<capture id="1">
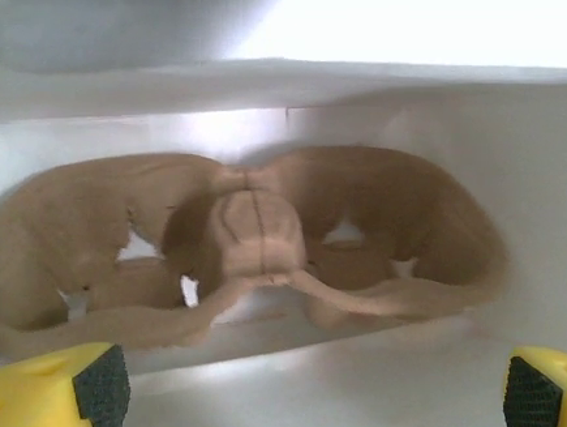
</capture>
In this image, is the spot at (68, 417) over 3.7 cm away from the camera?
yes

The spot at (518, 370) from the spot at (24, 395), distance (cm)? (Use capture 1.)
about 7.8 cm

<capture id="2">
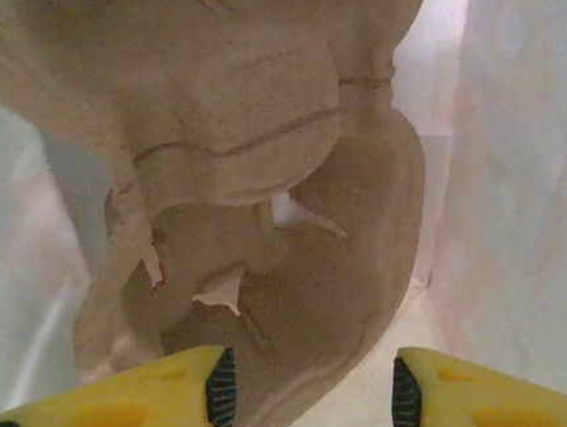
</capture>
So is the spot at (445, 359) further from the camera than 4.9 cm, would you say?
yes

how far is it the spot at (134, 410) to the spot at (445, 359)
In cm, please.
about 4.8 cm

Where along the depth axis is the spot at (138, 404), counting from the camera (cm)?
about 7.2 cm

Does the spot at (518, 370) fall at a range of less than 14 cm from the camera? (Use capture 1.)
yes

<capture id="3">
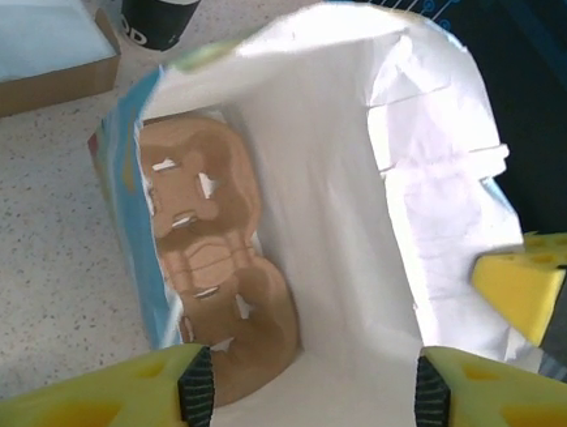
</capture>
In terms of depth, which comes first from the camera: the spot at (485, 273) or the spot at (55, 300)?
the spot at (485, 273)

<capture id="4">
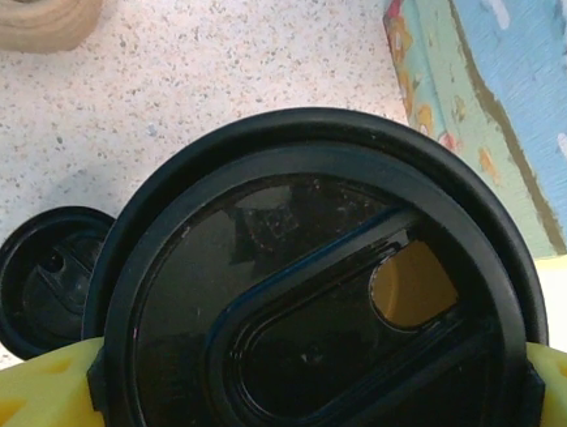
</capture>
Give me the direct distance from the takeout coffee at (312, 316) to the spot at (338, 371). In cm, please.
about 1.1 cm

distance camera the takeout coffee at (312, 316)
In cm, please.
about 9.4 cm

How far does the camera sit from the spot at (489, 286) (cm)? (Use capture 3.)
about 22.1 cm

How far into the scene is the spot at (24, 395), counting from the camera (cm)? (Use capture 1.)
about 7.3 cm

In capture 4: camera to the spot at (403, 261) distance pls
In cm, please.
about 9.3 cm

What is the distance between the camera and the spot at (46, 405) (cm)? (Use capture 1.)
about 7.2 cm

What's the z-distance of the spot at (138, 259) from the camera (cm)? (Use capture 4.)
about 8.9 cm

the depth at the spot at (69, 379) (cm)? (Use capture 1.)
about 7.8 cm

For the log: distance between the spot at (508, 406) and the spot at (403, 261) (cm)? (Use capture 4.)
about 3.0 cm

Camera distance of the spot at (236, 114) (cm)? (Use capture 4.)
about 37.9 cm

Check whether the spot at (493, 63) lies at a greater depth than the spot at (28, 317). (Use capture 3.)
yes

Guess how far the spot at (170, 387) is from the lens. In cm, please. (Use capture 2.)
about 7.5 cm

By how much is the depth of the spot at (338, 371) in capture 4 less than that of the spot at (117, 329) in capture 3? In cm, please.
34.7 cm

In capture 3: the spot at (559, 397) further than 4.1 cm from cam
yes

